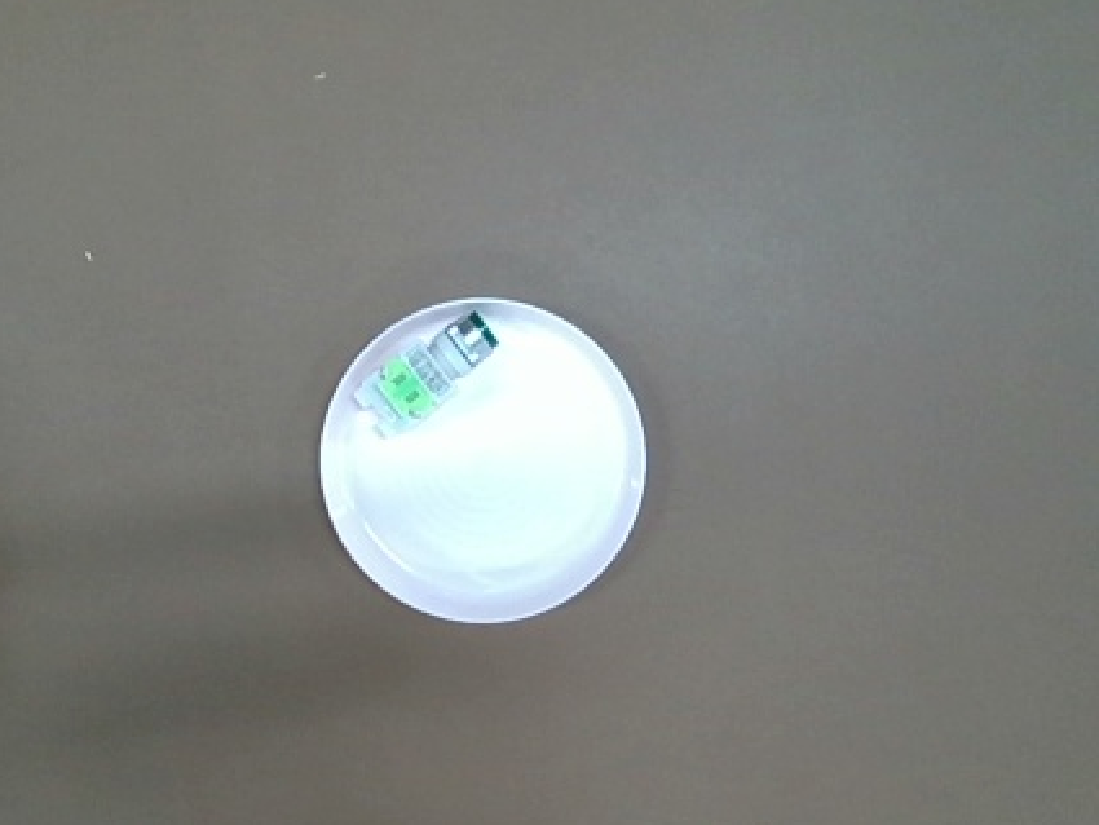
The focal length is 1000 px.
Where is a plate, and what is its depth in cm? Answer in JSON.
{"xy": [487, 513], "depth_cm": 58.5}
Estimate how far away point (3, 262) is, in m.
0.576
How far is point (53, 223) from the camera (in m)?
0.573
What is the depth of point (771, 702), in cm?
59.9
